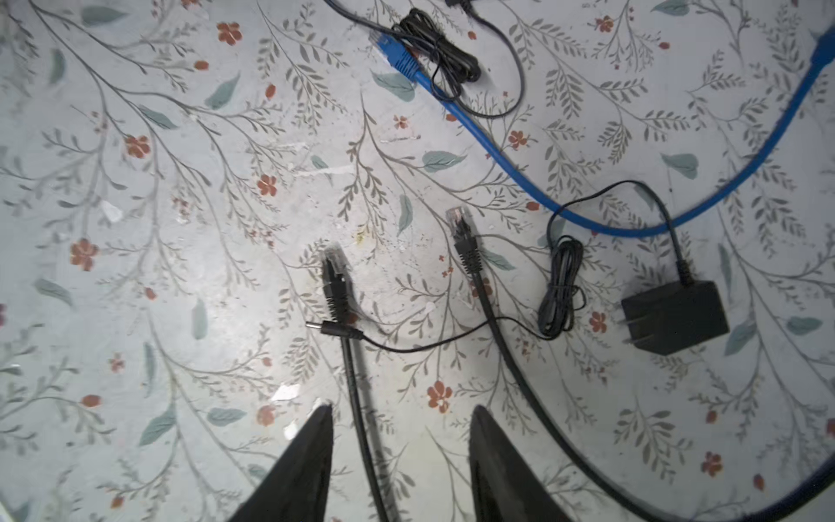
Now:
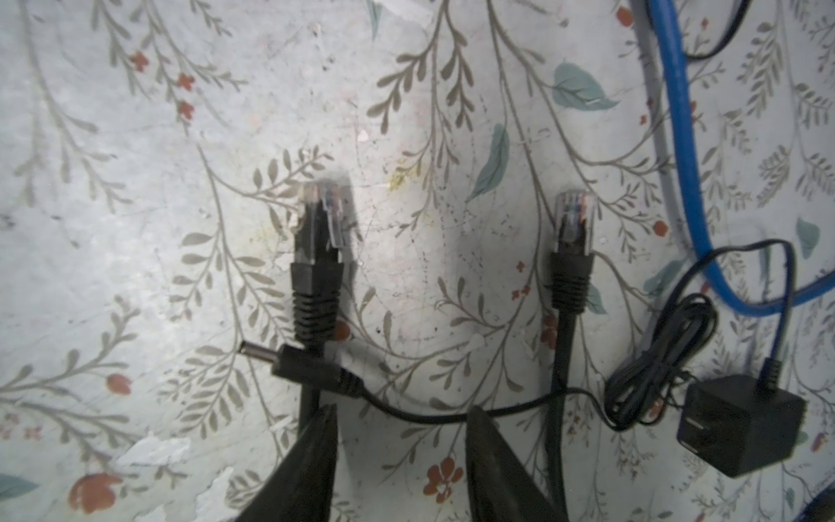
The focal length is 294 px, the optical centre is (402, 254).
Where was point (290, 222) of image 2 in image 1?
[318, 273]
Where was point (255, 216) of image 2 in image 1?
[303, 275]
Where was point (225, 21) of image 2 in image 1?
[277, 207]
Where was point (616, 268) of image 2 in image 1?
[509, 239]
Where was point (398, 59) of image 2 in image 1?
[344, 189]
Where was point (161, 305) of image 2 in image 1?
[276, 323]
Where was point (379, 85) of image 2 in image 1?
[339, 203]
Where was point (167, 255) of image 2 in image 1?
[274, 301]
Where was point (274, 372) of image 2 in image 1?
[322, 335]
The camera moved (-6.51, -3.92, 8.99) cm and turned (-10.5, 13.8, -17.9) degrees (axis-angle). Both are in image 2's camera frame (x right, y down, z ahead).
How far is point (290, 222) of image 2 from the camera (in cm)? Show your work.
In image 1: (318, 273)
Lens distortion: small
Without the rotation = (318, 273) rotated by (10.5, -13.8, 17.9) degrees = (240, 177)
Parallax in x = 240 - 290 = -50 px
Pixels from centre = 240 - 402 = -162 px
Depth = (focal length * move right - pixels from centre * move ahead) / parallax = (294 * (-6.51) - (-162) * 8.99) / (-50) = (-1913.94 - (-1456.38)) / (-50) = -457.56 / (-50) = 9.2 cm
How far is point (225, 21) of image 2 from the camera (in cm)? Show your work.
In image 1: (277, 207)
Lens distortion: small, but non-square pixels can throw off triangulation
Estimated depth: about 7.7 cm
